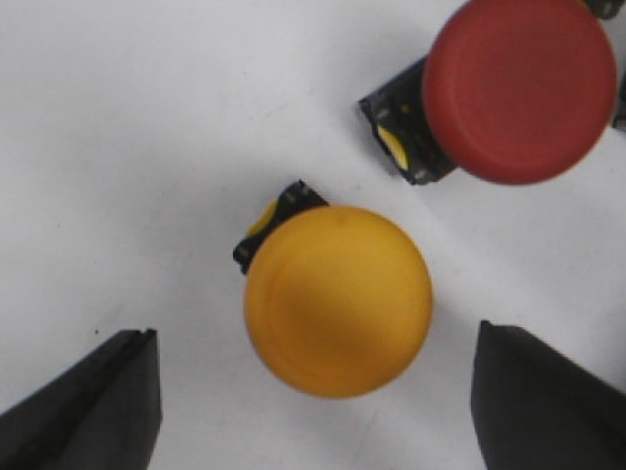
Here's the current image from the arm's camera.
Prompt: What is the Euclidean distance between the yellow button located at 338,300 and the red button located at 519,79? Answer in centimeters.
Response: 5.6 cm

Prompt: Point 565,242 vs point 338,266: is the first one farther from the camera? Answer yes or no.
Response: yes

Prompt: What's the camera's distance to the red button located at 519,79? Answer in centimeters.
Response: 11.7 cm

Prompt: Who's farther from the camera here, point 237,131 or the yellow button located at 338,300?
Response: point 237,131

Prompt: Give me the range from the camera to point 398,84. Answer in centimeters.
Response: 15.4 cm

